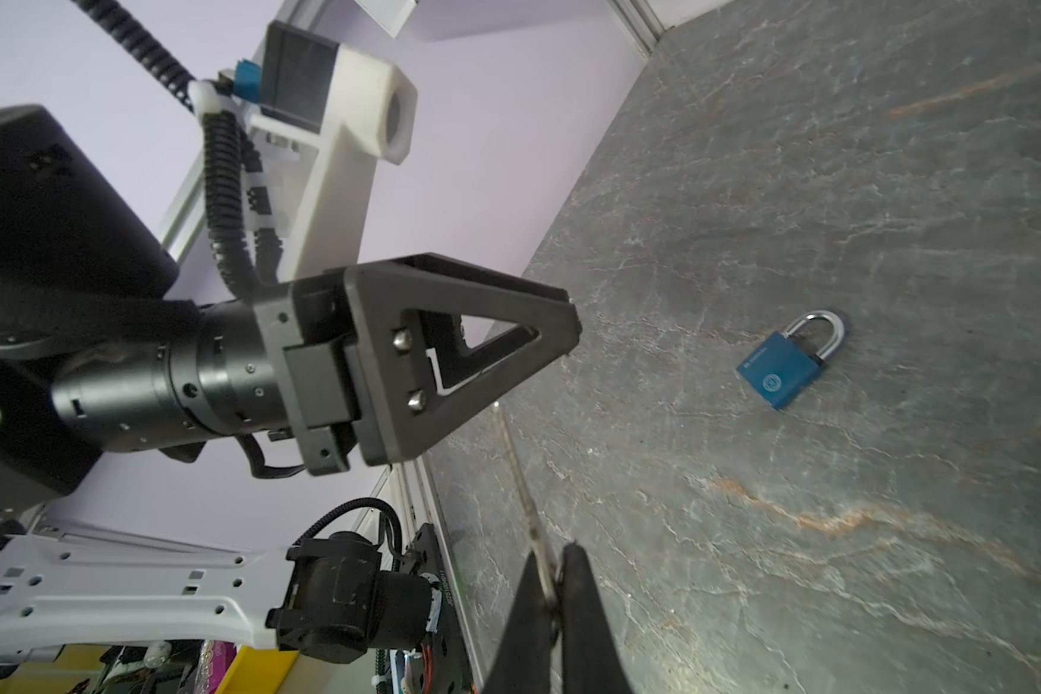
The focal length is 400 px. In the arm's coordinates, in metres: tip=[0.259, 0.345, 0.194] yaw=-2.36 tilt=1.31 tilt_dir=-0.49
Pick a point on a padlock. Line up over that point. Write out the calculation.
Padlock: at (778, 367)
Spot straight below the gripper: (832, 639)
Offset right in the image ≈ 0.029 m (as if seen from straight overhead; perspective puts the point's pixel left of the landing spot)
Offset up in the image ≈ 0.127 m
Image right, in the arm's axes = (cos(yaw), sin(yaw)) = (cos(-2.36), sin(-2.36)) = (-0.710, -0.704)
Image up, in the arm's axes = (-sin(yaw), cos(yaw)) = (0.704, -0.710)
Move = offset right × image right + offset up × image up = 0.029 × (-0.710, -0.704) + 0.127 × (0.704, -0.710) = (0.069, -0.111) m
Target = tip + move = (0.259, 0.345) + (0.069, -0.111) = (0.328, 0.234) m
Length of the move = √(0.069² + (-0.111)²) = 0.131 m
Already lined up (within 0.02 m)? 0.131 ≥ 0.02, so no
